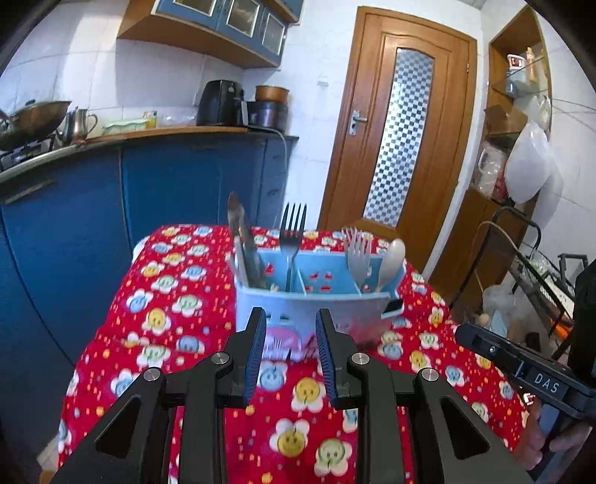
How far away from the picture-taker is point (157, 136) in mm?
541

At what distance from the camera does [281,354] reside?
23.8cm

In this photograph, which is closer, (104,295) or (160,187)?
(104,295)

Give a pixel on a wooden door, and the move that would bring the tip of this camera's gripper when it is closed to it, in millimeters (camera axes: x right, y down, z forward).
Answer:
(402,130), offset (710, -840, 1075)

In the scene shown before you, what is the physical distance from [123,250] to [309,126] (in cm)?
137.0

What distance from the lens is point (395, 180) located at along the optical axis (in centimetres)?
136.9

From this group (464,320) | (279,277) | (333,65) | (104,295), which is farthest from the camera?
(333,65)

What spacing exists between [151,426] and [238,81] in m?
1.92

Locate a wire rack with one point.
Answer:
(539, 278)

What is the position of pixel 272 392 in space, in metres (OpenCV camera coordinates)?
(-0.021, 0.141, 0.205)

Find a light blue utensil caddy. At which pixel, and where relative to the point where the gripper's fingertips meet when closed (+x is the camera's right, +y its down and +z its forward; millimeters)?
(313, 298), offset (17, 1, 59)

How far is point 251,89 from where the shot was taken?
1406 millimetres

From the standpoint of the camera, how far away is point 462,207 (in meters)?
1.12

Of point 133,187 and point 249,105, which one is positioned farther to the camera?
point 249,105

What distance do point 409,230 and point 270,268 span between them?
4.892ft

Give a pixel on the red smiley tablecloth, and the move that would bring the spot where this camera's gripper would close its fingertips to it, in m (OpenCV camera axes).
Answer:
[168,298], offset (-0.176, 0.026, 0.158)

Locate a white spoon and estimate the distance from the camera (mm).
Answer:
[391, 257], 253 mm

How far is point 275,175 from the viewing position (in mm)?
1426

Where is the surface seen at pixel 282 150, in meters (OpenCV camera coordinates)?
(-0.069, -0.676, 1.382)

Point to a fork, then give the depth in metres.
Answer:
[292, 231], 0.228 metres

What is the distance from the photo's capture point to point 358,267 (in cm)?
25.0

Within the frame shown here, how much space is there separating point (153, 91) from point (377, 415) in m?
1.39

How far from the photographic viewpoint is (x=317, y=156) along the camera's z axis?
1491mm
